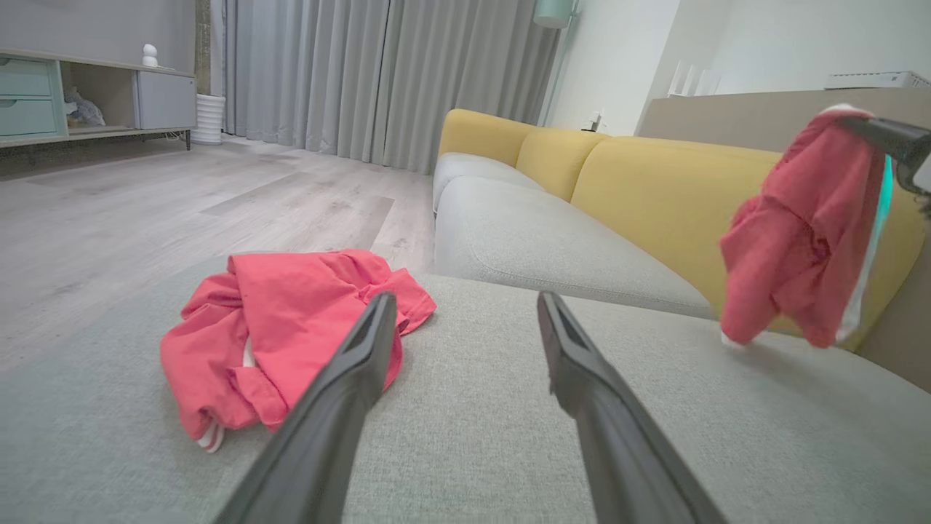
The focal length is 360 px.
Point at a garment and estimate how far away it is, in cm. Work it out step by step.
Pixel: (290, 327)
Edges: (165, 374), (418, 284)
Size in pixels = √((418 - 165)² + (374 - 284)²) = 269 px
Real size ≈ 20.6 cm
Distance from the camera = focal length × real size / size in pixels = 360 × 20.6 / 269 = 27.6 cm
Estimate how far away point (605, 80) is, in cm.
224.7
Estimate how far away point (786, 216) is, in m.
0.358
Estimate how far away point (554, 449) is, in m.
0.238
